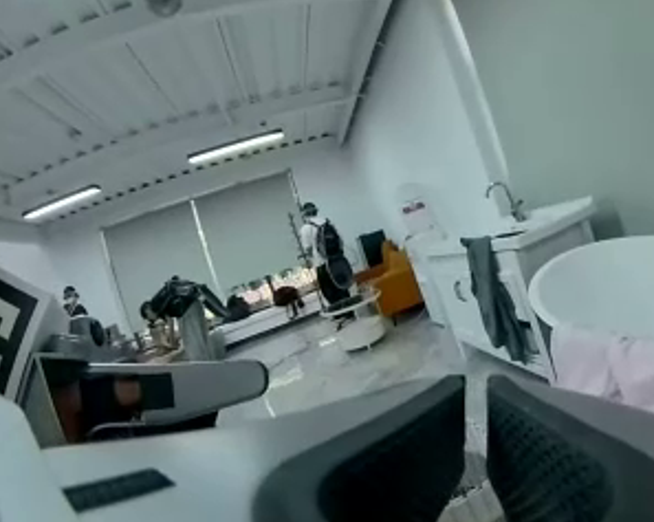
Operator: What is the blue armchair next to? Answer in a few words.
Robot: The armchair is orange, not blue; it's near the white cabinet.
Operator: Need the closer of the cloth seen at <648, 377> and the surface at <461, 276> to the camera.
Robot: The cloth seen at <648, 377>
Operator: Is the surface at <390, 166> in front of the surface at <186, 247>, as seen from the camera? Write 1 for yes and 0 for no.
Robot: 1
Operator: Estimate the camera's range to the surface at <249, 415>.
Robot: Approx. 2.72 m
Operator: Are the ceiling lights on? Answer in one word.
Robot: Yes
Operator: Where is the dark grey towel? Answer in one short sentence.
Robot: The dark grey towel is hanging over the edge of the white sink cabinet.
